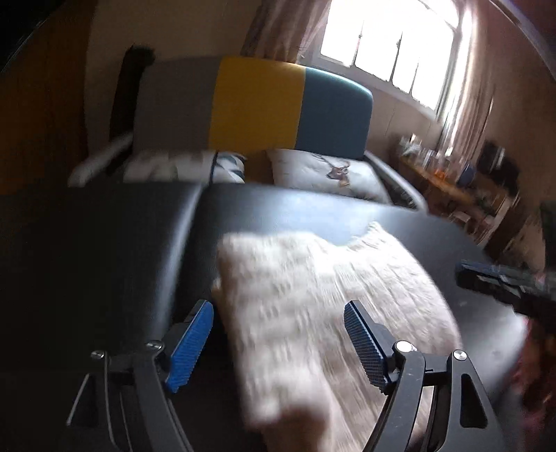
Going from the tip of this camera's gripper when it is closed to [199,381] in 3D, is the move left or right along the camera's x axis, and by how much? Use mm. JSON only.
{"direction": "left", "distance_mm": 67}

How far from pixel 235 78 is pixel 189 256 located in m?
0.848

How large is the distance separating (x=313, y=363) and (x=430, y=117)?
1883mm

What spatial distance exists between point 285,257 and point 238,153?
83.1 centimetres

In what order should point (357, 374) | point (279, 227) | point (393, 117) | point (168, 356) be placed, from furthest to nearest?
point (393, 117) → point (279, 227) → point (357, 374) → point (168, 356)

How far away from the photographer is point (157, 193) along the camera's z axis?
0.343 metres

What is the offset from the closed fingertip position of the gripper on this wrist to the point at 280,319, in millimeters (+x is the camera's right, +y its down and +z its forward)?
(3, 18, 11)

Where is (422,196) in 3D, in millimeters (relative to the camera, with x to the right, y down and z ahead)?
(906, -287, 1085)

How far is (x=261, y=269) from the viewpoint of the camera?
16.6cm

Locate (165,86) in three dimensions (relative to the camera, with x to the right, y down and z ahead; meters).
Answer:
(-0.486, -0.685, 0.647)

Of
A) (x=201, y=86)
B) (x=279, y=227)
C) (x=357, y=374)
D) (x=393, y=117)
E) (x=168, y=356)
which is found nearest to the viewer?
(x=168, y=356)

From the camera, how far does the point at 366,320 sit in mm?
96

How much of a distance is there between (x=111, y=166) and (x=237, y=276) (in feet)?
2.600

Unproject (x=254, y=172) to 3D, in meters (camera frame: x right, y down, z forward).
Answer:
(-0.104, -0.320, 0.930)

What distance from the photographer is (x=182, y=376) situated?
0.070 m

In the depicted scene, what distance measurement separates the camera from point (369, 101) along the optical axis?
851mm

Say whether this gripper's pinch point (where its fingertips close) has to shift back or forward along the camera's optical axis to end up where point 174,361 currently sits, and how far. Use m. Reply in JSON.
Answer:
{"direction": "back", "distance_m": 0.063}

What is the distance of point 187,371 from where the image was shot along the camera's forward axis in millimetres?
75

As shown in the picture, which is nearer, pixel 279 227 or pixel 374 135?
pixel 279 227

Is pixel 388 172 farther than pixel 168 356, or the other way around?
pixel 388 172

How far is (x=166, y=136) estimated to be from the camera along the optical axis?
772mm

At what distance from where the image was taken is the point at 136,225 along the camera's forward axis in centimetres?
27.4

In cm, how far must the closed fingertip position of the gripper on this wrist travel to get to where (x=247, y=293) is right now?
2.9

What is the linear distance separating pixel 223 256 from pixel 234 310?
4.6 cm

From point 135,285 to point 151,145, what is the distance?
85.9 centimetres

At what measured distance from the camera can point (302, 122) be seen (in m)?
0.852

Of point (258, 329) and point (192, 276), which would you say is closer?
point (258, 329)
